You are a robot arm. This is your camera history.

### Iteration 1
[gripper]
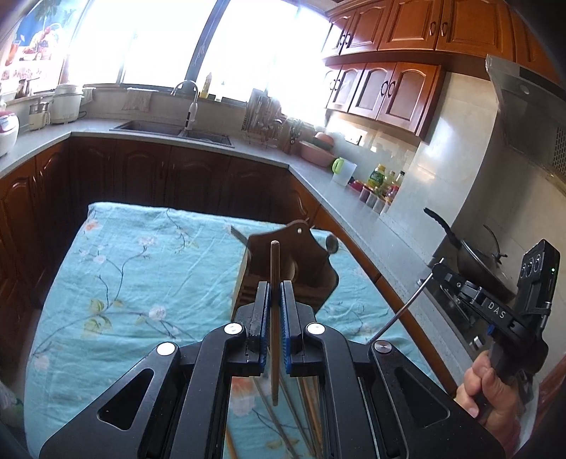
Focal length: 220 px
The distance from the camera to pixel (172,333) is 1.0 ft.

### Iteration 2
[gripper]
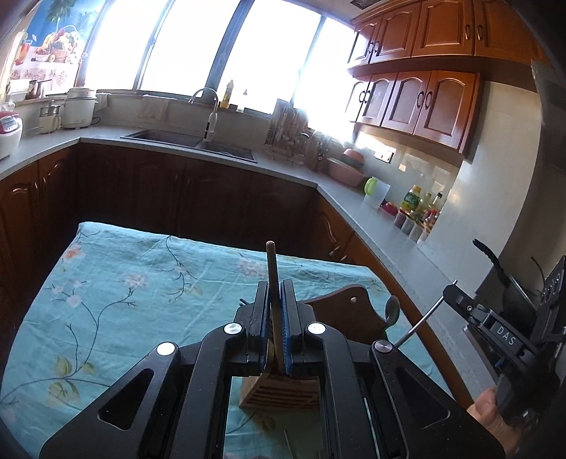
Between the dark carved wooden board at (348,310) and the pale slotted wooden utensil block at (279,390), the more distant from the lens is the dark carved wooden board.
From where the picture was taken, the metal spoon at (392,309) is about 0.7 ft away.
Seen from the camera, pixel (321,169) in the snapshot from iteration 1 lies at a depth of 5.1 ft.
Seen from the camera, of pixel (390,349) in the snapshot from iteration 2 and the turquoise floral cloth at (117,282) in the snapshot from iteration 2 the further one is the turquoise floral cloth at (117,282) in the snapshot from iteration 2.
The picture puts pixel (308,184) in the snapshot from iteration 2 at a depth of 3.9 ft.
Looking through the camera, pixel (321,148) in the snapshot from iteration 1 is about 5.5 ft away.
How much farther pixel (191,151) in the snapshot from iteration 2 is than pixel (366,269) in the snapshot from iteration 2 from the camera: 1.2 ft.
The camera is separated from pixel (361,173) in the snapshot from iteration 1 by 4.8 ft.
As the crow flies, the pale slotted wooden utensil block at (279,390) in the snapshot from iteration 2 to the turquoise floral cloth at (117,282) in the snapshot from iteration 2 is 1.0 ft.
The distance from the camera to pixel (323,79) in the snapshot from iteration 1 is 5.0 ft.
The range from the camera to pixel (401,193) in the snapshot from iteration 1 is 3.0 ft.
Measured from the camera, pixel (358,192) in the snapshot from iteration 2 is 4.6 ft away.
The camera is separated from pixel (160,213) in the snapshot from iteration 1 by 1.7 ft.
